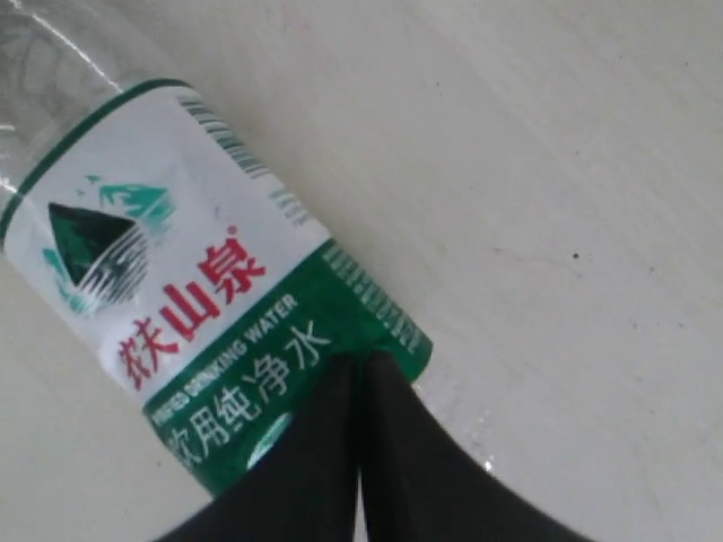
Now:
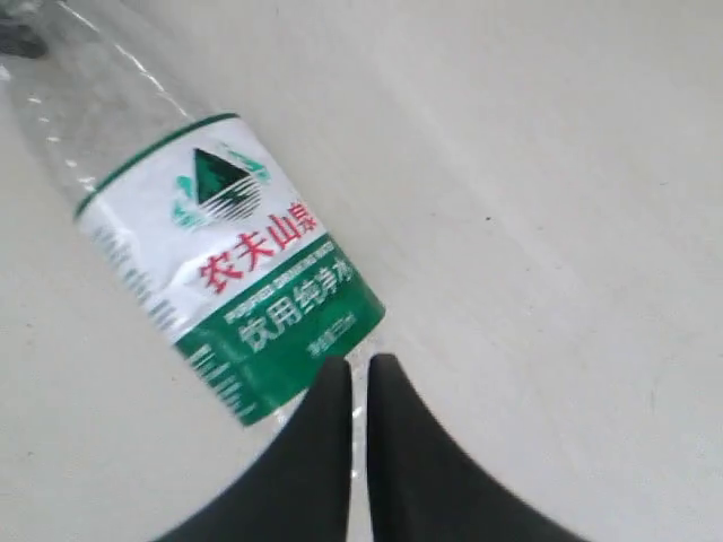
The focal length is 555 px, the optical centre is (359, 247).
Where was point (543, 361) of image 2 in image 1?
[668, 445]
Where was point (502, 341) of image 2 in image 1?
[607, 416]
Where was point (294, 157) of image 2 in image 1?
[302, 155]
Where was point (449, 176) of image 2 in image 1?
[529, 179]
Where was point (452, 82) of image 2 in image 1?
[536, 36]
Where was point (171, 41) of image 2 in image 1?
out of view
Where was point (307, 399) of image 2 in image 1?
on the gripper
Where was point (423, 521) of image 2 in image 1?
on the gripper
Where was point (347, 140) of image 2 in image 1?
[378, 129]
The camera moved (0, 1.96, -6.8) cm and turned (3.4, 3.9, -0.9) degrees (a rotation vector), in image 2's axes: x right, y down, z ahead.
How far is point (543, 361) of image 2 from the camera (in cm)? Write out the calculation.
Match in image 1: (668, 445)
Lens distortion: small
With the camera's turn undone = (668, 445) rotated by (-3.4, -3.9, 0.9) degrees = (623, 480)
Disparity in y = 480 - 361 = 119 px
Pixels from centre = 480 - 247 = 233 px
Depth = (focal length * move down - pixels from centre * move ahead) / disparity = (555 * 1.96 - 233 * (-6.8)) / 119 = (1087.8 - (-1584.4)) / 119 = 2672.2 / 119 = 22.5 cm
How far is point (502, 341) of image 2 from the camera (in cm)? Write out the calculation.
Match in image 1: (607, 416)
Lens distortion: small
With the camera's turn undone = (607, 416) rotated by (-3.4, -3.9, 0.9) degrees = (564, 451)
Disparity in y = 451 - 341 = 110 px
Pixels from centre = 451 - 247 = 204 px
Depth = (focal length * move down - pixels from centre * move ahead) / disparity = (555 * 1.96 - 204 * (-6.8)) / 110 = (1087.8 - (-1387.2)) / 110 = 2475 / 110 = 22.5 cm
